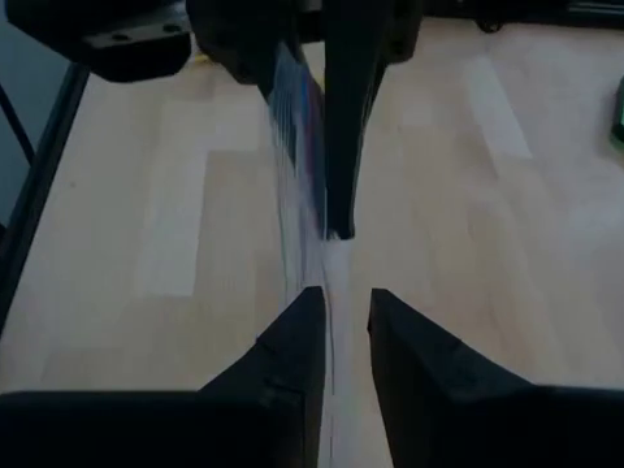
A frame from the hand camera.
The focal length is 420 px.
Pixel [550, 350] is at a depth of 11.8 inches.
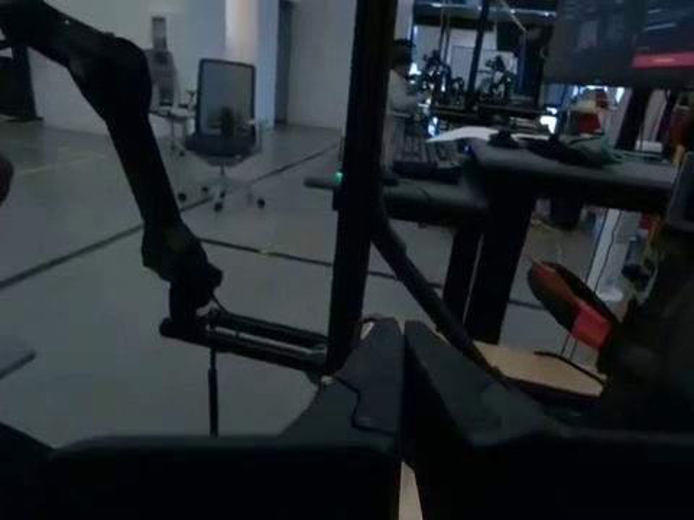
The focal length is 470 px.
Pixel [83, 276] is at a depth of 93.8 inches.
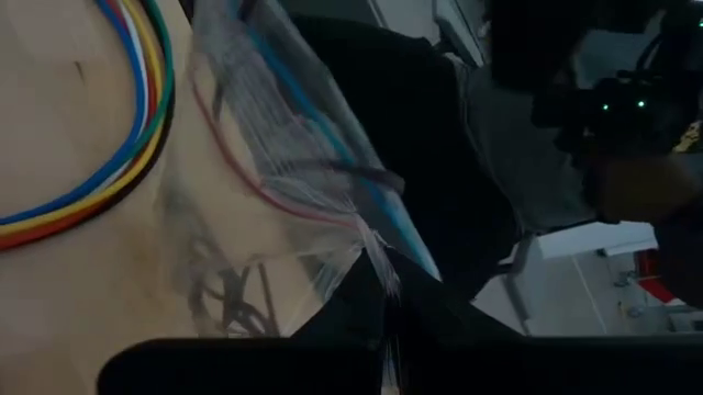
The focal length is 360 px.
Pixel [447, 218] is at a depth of 24.9 inches.
